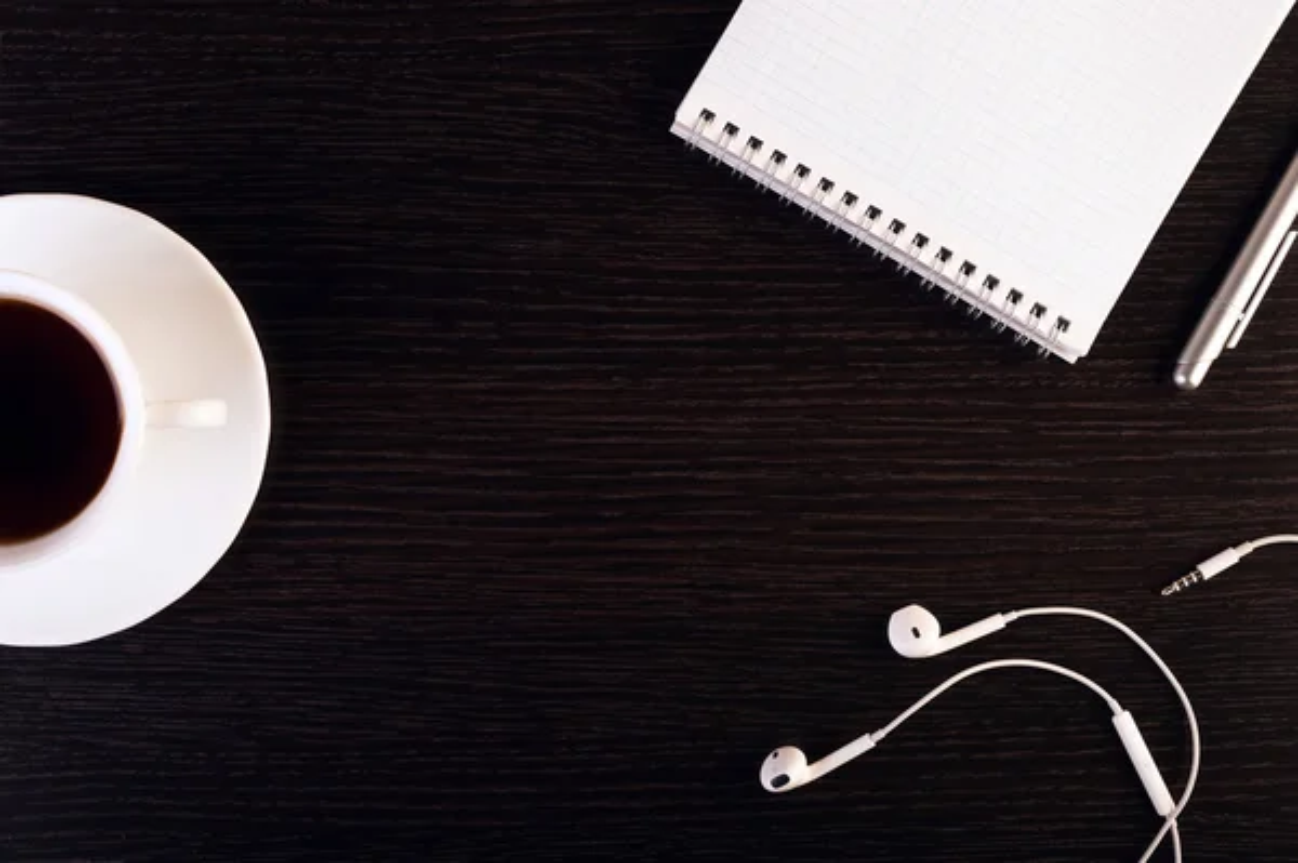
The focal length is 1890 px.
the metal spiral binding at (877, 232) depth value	60.7 cm
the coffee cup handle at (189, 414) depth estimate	55.0 cm
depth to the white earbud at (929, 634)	60.9 cm
